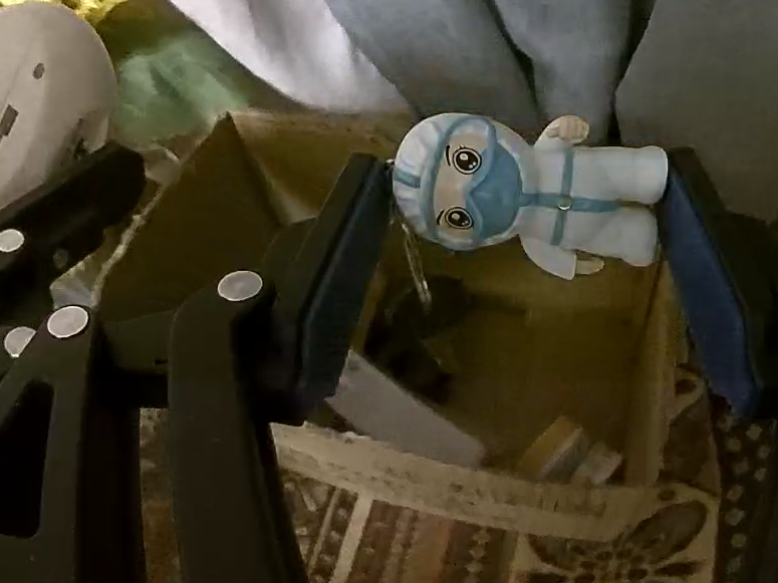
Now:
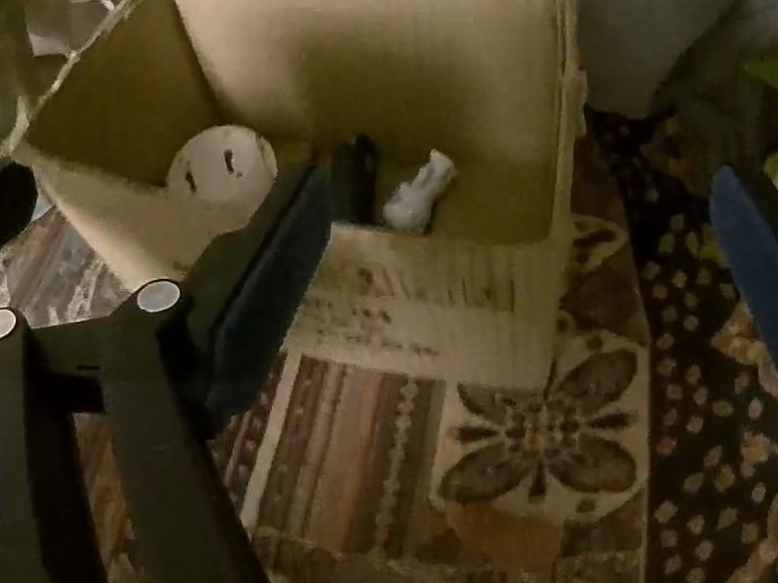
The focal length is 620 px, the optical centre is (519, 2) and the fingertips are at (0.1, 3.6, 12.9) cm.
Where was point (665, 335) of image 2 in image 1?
[735, 487]
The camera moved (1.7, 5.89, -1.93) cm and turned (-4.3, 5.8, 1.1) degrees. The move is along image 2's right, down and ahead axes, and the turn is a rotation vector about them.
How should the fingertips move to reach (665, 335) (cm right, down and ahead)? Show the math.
In image 1: (735, 487)
Lens distortion: too large to triangulate
Depth ≈ 28.4 cm
Right of the camera ≈ 7.6 cm
Down from the camera ≈ 17.4 cm
From the fingertips = (right, down, depth) - fingertips = (7.6, 17.4, 28.4) - (0.1, 3.6, 12.9) = (7.5, 13.8, 15.5) cm
Between the fingers? no
